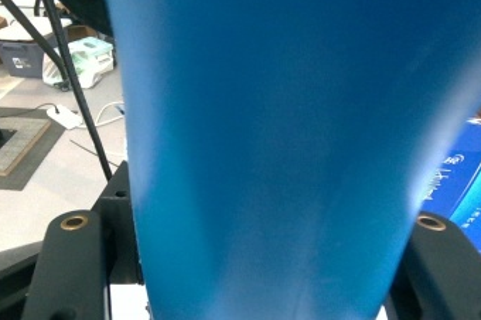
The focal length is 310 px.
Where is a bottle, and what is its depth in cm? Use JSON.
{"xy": [297, 135], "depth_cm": 4.2}
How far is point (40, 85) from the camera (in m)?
2.045
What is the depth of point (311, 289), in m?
0.058
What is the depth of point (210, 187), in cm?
4.9
